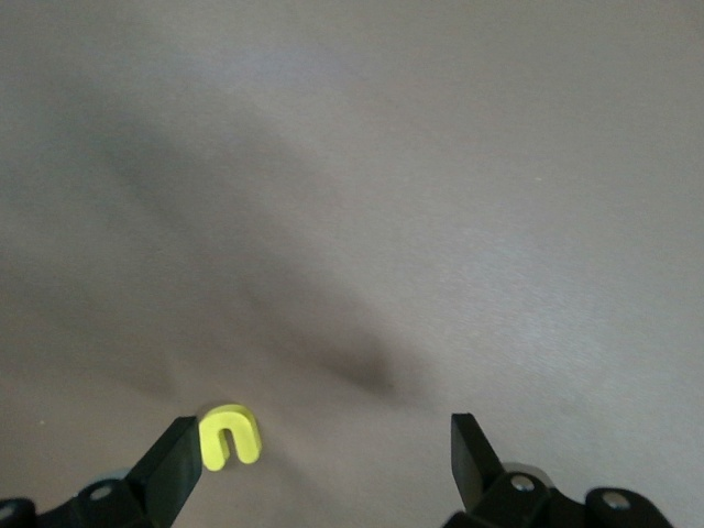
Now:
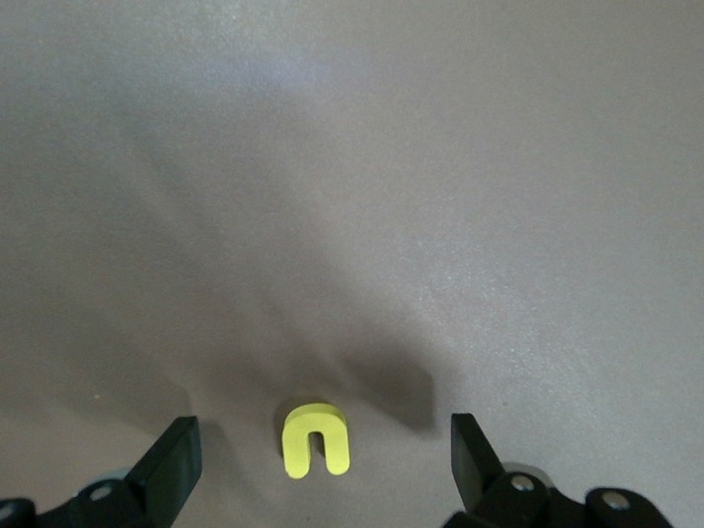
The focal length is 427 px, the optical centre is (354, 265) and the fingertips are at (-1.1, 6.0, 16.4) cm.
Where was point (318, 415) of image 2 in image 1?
[227, 414]
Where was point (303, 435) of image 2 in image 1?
[214, 432]
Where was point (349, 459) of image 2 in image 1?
[258, 449]
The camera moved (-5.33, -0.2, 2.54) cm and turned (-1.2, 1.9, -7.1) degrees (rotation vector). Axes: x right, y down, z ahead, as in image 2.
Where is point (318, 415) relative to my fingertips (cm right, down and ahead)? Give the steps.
Match in image 1: (227, 414)
Lens distortion: small
Without the rotation = (227, 414) rotated by (1.2, -1.9, 7.1) degrees = (195, 388)
Parallax in x = 195 - 318 = -123 px
Pixels from centre = 195 - 354 = -159 px
Depth = (focal length · move right - pixels from centre · move ahead) / parallax = (427 · (-5.33) - (-159) · 2.54) / (-123) = (-2275.91 - (-403.86)) / (-123) = -1872.05 / (-123) = 15.2 cm
Right of the camera = (x - centre x) · depth / focal length = (318 - 354) · 15.2 / 427 = -1.3 cm
Down from the camera = (y - centre y) · depth / focal length = (415 - 265) · 15.2 / 427 = 5.3 cm
Offset = (right, down, depth) - fingertips = (-1.3, 5.3, 15.2) - (-1.1, 6.0, 16.4) = (-0.2, -0.7, -1.2) cm
If I closed now, would that point be between the fingertips? yes
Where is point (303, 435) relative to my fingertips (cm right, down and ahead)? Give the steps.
Match in image 1: (214, 432)
Lens distortion: small
Without the rotation = (214, 432) rotated by (1.2, -1.9, 7.1) degrees = (180, 404)
Parallax in x = 180 - 303 = -123 px
Pixels from centre = 180 - 354 = -174 px
Depth = (focal length · move right - pixels from centre · move ahead) / parallax = (427 · (-5.33) - (-174) · 2.54) / (-123) = (-2275.91 - (-441.96)) / (-123) = -1833.95 / (-123) = 14.9 cm
Right of the camera = (x - centre x) · depth / focal length = (303 - 354) · 14.9 / 427 = -1.8 cm
Down from the camera = (y - centre y) · depth / focal length = (435 - 265) · 14.9 / 427 = 5.9 cm
Offset = (right, down, depth) - fingertips = (-1.8, 5.9, 14.9) - (-1.1, 6.0, 16.4) = (-0.7, -0.1, -1.5) cm
If I closed now, would that point be between the fingertips? yes
